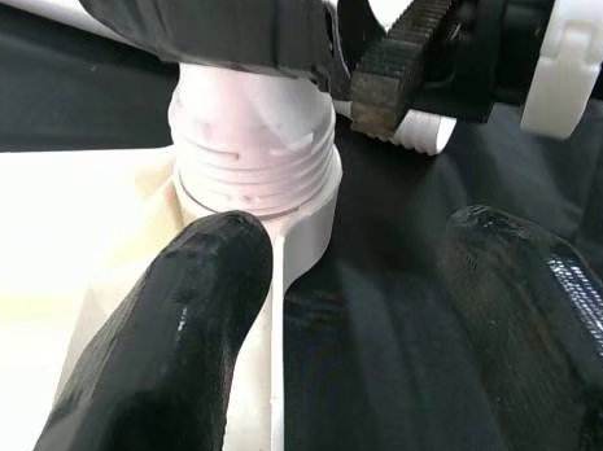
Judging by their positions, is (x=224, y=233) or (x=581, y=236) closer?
(x=224, y=233)

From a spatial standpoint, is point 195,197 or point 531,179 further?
point 531,179

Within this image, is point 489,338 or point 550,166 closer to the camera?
point 489,338

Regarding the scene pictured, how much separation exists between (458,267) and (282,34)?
5.1 centimetres

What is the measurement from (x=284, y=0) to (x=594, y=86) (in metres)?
0.058

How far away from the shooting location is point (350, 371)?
0.169m

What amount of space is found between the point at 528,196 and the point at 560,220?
17 mm

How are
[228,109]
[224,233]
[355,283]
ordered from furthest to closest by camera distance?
[355,283] → [228,109] → [224,233]

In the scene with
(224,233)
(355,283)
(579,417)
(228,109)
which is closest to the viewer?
(579,417)

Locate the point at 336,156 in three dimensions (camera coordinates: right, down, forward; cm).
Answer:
(1.1, -2.3, 17.6)

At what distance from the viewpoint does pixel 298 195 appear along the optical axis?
0.162 m

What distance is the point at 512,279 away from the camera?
7.2 centimetres

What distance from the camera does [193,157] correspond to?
0.504ft

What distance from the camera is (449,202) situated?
222 mm

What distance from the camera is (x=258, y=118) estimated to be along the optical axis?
0.140 metres

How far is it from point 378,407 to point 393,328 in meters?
0.029

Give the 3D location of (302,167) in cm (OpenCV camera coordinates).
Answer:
(0.0, -1.7, 15.6)

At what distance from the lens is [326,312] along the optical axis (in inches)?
7.22

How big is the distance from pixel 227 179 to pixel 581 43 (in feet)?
0.322

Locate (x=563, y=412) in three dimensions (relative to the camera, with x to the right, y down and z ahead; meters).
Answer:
(0.030, 0.022, 0.061)

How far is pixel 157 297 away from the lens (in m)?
0.067

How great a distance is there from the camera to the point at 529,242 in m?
0.075
